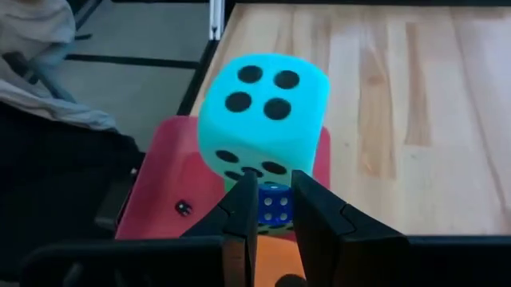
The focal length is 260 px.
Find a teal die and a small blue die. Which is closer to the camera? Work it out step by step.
Teal die: at (261, 115), depth ≈ 15.9 cm
Small blue die: at (275, 194), depth ≈ 10.1 cm
Compare the depths: 10.1 < 15.9
Closer to the camera: small blue die
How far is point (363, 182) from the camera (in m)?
0.295
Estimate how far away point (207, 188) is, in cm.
31.0
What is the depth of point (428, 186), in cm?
28.3
